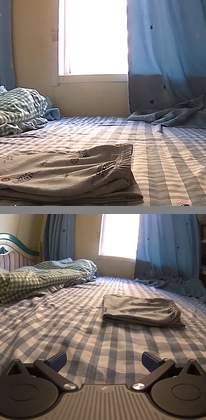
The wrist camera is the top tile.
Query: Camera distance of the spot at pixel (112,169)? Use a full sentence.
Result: From where the picture was taken, the spot at pixel (112,169) is about 35.3 cm away.
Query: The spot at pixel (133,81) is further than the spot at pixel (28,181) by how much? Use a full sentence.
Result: Along the optical axis, the spot at pixel (133,81) lies beyond the spot at pixel (28,181) by 115.3 cm.
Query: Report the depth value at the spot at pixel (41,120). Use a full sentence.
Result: The spot at pixel (41,120) has a depth from the camera of 119.1 cm.
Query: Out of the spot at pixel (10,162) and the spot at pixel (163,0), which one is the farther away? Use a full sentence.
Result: For the spot at pixel (10,162) versus the spot at pixel (163,0), the deeper object is the spot at pixel (163,0).
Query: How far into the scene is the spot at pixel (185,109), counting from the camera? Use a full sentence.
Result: The photo places the spot at pixel (185,109) at a depth of 121.9 cm.
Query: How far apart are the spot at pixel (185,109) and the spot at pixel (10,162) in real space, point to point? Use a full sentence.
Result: Between the spot at pixel (185,109) and the spot at pixel (10,162), the distance is 99.9 cm.
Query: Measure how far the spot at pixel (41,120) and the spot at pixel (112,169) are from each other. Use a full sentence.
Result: The distance of the spot at pixel (41,120) from the spot at pixel (112,169) is about 89.9 cm.
